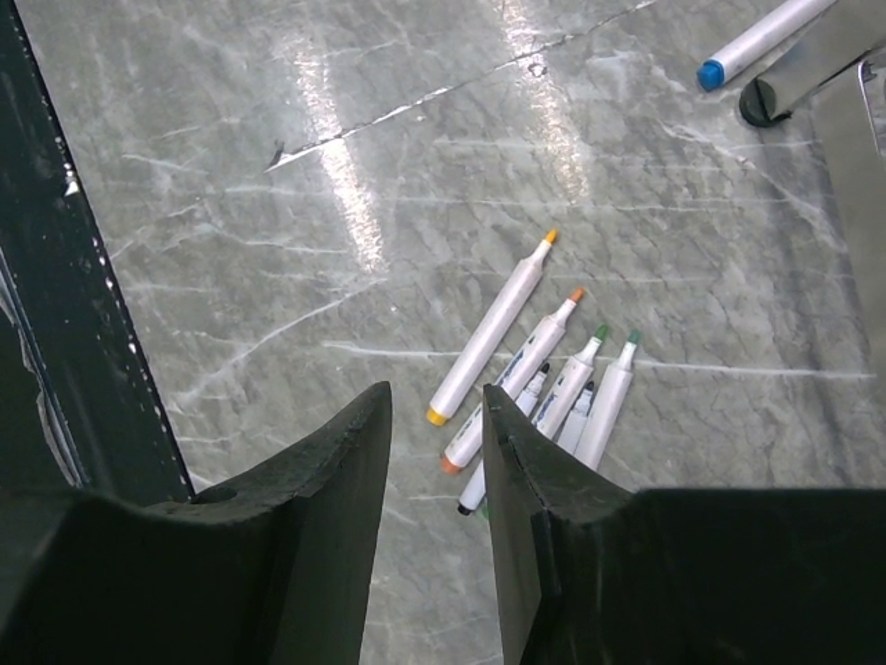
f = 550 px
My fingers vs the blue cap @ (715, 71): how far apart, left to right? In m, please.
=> Right by 0.121 meters.
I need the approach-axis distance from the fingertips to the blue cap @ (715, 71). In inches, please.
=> 6.4 inches.
